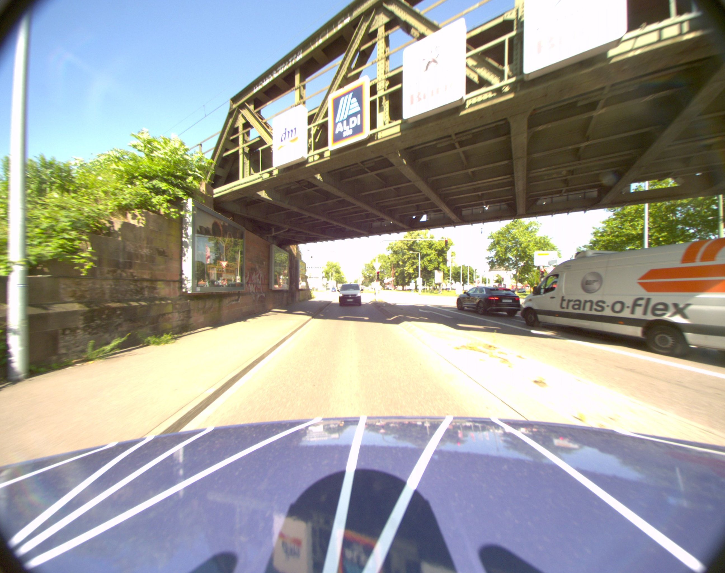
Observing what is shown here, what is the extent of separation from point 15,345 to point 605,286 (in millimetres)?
12498

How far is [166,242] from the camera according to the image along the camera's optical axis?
22.9ft

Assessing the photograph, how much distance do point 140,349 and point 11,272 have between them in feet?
9.35

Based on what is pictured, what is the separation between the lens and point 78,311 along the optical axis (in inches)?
186

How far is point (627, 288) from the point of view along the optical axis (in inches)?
263

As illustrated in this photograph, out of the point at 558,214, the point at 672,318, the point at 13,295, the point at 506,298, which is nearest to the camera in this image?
the point at 13,295

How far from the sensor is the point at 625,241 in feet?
77.5

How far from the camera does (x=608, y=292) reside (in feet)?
23.6

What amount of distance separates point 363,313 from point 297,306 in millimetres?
6463

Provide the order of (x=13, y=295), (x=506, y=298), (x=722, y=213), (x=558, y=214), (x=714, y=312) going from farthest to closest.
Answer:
(x=722, y=213) > (x=506, y=298) > (x=558, y=214) > (x=714, y=312) > (x=13, y=295)

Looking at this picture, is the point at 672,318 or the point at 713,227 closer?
the point at 672,318

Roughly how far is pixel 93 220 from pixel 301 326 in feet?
21.6

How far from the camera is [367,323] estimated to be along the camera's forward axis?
38.0ft

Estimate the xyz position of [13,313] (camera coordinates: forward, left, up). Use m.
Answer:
(3.62, 4.98, -0.34)

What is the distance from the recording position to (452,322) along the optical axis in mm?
11757

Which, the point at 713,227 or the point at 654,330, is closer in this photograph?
the point at 654,330

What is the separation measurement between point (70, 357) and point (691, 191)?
61.5 ft

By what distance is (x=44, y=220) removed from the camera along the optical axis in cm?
493

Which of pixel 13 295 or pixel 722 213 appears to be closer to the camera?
pixel 13 295

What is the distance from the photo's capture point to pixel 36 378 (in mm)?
4010

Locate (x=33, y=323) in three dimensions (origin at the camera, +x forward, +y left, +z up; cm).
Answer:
(399, 519, -53)

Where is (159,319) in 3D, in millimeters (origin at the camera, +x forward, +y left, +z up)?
(6609, 5309, -780)

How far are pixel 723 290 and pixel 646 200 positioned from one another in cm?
756
